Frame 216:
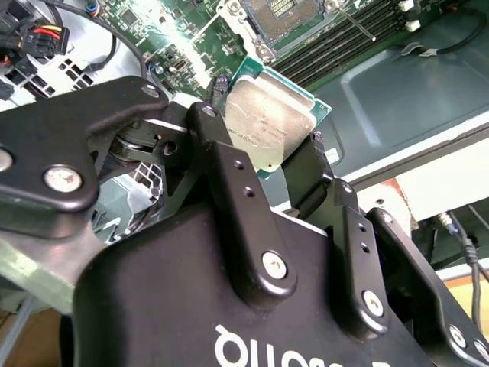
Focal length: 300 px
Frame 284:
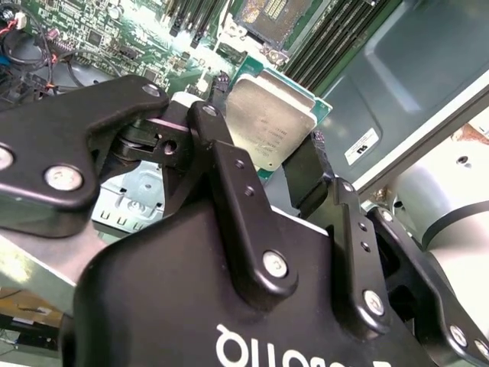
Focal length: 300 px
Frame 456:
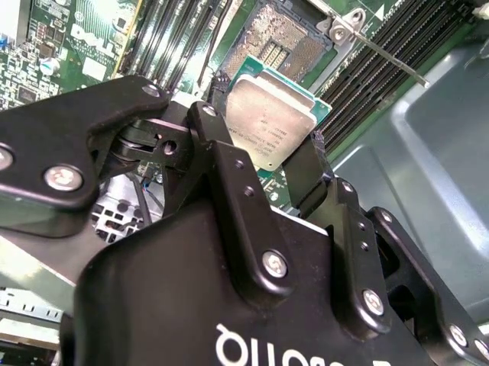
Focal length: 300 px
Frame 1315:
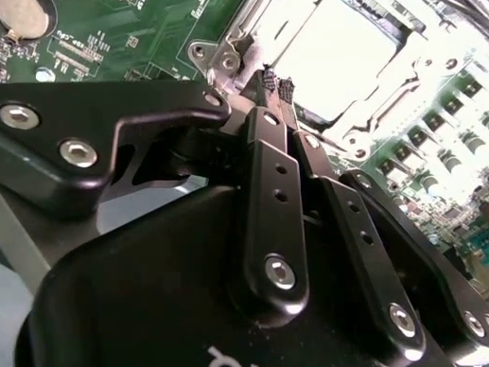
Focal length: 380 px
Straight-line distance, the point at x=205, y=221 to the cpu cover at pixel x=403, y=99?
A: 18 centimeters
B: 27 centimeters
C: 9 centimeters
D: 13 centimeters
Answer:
D
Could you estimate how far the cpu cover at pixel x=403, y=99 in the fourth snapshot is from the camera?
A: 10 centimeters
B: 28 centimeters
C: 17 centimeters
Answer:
C
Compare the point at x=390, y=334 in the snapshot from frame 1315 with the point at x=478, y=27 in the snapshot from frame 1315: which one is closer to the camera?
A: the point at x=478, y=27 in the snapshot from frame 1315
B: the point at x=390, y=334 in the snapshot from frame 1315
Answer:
B
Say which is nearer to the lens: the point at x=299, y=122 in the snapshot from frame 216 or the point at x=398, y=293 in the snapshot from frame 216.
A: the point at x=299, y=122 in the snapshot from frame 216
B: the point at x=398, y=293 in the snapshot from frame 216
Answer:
B
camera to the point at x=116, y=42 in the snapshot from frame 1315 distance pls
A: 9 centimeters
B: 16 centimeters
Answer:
B
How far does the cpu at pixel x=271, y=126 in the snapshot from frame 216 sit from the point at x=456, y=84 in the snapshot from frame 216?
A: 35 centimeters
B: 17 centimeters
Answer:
B
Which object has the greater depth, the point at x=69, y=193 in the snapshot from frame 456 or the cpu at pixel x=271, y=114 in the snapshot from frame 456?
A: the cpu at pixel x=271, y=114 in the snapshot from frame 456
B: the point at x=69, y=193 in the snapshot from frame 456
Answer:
A
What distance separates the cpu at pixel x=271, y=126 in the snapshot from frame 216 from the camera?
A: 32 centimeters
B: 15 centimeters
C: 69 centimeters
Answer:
B
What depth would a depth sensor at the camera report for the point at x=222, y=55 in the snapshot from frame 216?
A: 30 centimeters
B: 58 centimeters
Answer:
A
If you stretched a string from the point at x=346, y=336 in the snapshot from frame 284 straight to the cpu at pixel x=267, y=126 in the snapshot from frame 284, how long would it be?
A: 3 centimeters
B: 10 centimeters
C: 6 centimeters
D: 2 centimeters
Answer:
B
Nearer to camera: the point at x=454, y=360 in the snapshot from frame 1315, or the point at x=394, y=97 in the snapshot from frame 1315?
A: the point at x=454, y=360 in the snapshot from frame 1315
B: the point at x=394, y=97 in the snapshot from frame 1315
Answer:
A
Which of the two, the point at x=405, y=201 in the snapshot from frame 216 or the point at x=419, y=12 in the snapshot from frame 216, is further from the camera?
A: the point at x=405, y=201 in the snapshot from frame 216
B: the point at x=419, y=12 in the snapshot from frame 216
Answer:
A
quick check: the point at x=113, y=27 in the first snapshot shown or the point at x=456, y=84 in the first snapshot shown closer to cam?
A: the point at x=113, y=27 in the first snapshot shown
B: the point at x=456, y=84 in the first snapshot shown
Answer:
B
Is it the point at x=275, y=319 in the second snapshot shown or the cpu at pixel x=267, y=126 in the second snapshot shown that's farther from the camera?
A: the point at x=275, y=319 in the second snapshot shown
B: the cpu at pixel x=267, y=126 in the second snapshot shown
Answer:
B
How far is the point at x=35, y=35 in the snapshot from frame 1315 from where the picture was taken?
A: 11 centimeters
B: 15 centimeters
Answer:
B
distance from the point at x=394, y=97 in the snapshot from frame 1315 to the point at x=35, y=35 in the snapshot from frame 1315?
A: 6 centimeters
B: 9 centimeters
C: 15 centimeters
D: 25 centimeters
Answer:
C
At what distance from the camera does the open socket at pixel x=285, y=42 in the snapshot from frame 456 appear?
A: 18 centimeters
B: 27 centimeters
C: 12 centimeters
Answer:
A
